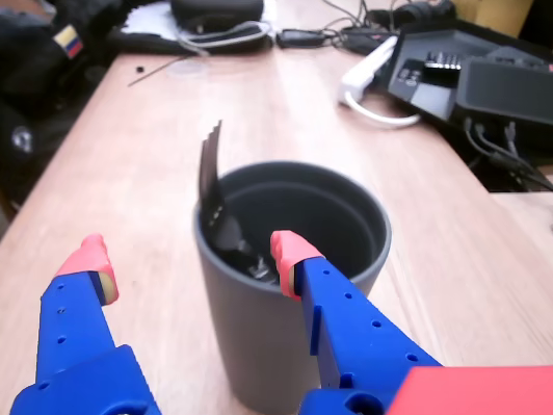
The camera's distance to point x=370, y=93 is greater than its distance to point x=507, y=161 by 17.5 cm.
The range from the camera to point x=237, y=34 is 79.9 cm.
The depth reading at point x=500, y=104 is 57.0 cm.
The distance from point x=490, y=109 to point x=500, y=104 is 1.5 cm.
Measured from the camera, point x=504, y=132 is 56.2 cm away.
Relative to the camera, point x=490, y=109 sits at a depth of 56.2 cm.
